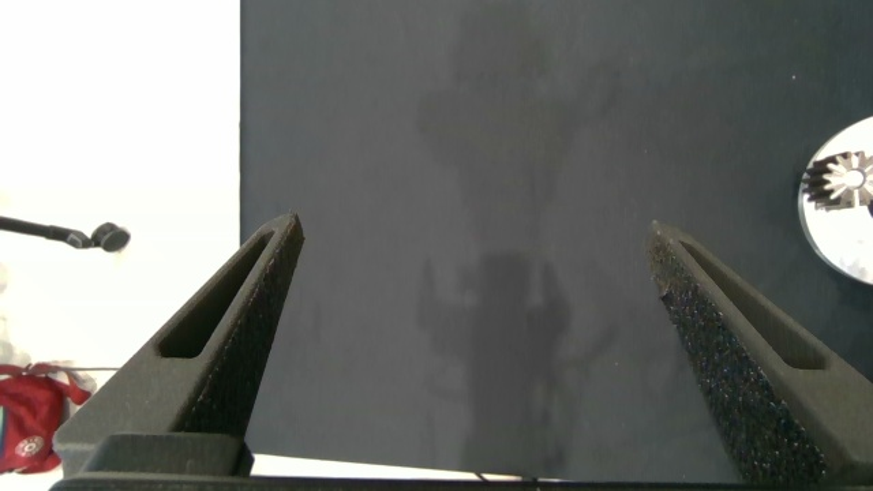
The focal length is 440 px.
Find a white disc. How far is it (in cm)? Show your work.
Location: (862, 235)
Edges: (835, 135), (835, 269)
Span in pixels = 269 − 135 = 134 px
True span ≈ 11.0 cm
Depth = focal length × true span ÷ span in pixels = 440 × 11.0 ÷ 134 = 36.1 cm
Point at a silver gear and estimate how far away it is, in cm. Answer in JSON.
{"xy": [845, 180], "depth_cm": 34.8}
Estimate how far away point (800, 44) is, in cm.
37.1
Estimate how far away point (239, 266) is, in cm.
10.0
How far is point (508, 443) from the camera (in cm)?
41.2
